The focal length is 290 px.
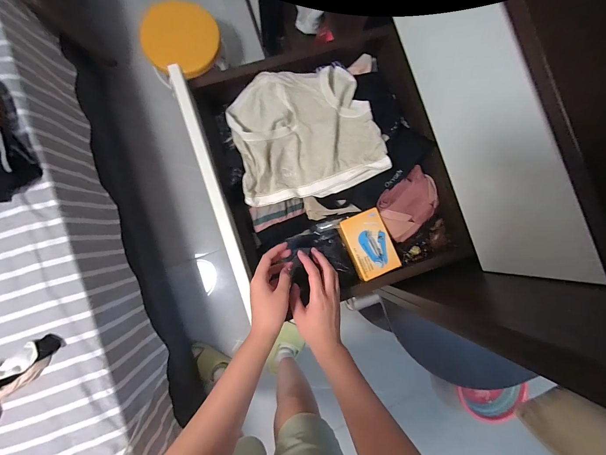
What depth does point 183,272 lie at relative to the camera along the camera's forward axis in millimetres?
1143

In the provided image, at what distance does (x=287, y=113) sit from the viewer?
1.677 ft

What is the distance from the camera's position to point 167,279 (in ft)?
3.553

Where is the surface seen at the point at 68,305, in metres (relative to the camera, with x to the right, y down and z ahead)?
(-0.523, 0.173, 0.654)

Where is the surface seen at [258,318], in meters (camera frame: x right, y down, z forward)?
(-0.060, 0.123, 0.397)

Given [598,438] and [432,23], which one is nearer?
[598,438]

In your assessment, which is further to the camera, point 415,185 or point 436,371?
point 436,371

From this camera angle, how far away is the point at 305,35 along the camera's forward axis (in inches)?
45.23

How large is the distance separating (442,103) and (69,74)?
1019 mm

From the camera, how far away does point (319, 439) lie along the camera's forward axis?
55.8 cm

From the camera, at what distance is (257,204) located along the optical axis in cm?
52.5

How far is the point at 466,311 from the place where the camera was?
19.54 inches

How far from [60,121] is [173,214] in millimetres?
478

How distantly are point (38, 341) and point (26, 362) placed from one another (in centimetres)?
4.3

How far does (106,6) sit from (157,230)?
3.061ft

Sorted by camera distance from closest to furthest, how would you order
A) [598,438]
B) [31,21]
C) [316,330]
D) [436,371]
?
[598,438]
[316,330]
[436,371]
[31,21]

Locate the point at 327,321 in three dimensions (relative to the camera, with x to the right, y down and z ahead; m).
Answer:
(0.035, 0.133, 0.418)

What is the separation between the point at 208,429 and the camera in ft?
1.069

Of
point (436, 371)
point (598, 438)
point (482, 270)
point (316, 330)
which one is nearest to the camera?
point (598, 438)

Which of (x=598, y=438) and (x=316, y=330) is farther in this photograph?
(x=316, y=330)

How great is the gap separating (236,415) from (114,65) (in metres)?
1.300

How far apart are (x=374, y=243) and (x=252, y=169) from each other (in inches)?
9.78

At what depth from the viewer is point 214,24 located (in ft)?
3.159
